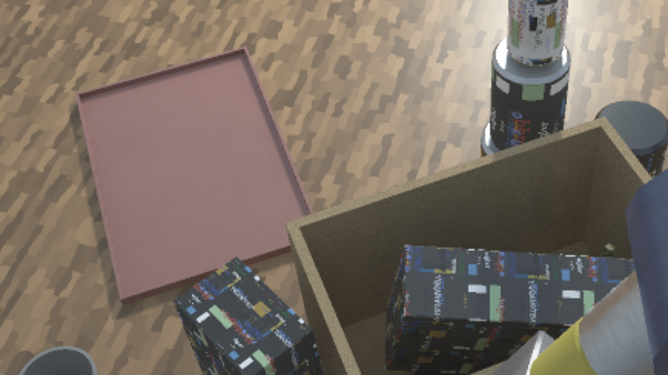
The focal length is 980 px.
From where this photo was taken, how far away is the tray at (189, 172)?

Around 109.4cm

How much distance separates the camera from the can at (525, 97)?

Around 89.8cm

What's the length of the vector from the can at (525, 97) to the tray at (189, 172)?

Around 39.6cm

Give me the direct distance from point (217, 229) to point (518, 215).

Around 32.3cm

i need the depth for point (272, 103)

Around 115.7cm

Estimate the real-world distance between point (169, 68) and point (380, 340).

Around 46.5cm

